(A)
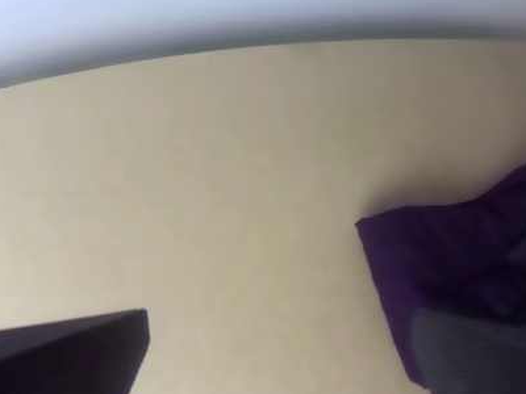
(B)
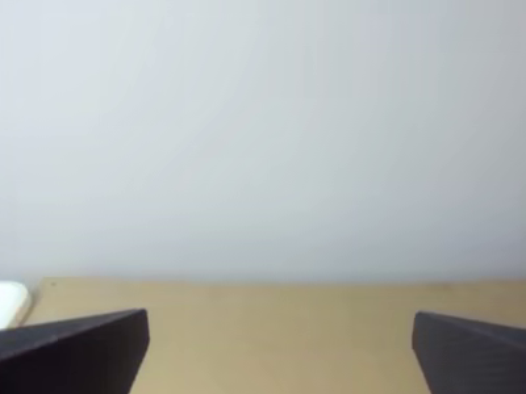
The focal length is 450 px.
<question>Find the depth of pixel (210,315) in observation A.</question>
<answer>35.0 centimeters</answer>
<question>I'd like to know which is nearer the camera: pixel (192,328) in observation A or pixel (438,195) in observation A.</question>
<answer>pixel (192,328) in observation A</answer>
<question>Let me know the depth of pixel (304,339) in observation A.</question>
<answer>35.4 centimeters</answer>
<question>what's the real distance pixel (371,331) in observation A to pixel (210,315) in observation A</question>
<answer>13.7 centimeters</answer>
